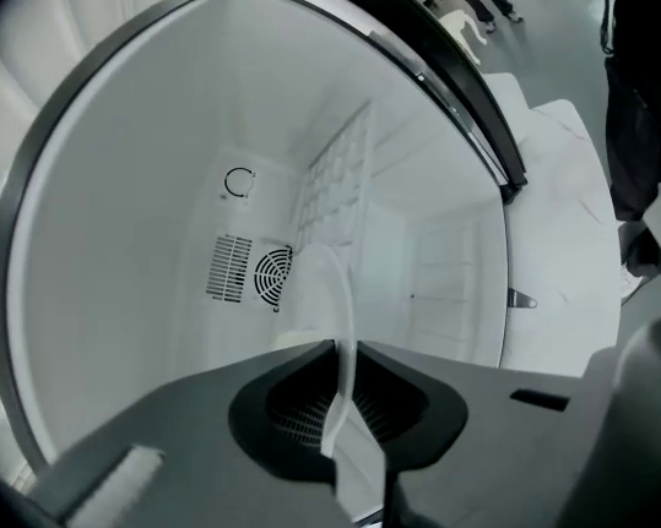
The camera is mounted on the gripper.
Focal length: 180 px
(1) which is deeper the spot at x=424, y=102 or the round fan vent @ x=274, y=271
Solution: The more distant is the round fan vent @ x=274, y=271.
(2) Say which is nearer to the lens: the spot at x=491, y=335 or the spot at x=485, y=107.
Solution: Pretty sure it's the spot at x=485, y=107.
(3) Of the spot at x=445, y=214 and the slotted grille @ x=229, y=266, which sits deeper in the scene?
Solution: The spot at x=445, y=214 is farther.
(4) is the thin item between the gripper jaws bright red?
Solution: No, the thin item between the jaws is white.
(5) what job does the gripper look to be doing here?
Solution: It seems to be moving a thin white item into or out of a white fridge-like compartment.
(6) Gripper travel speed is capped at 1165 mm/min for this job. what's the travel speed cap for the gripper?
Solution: 1165 mm/min
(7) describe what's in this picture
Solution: A wrist view shows a grey gripper with black jaws holding a thin white item in front of a white fridge-like interior with vents on its wall and a white gridded panel, with a pale tabletop and grey floor off to the right.
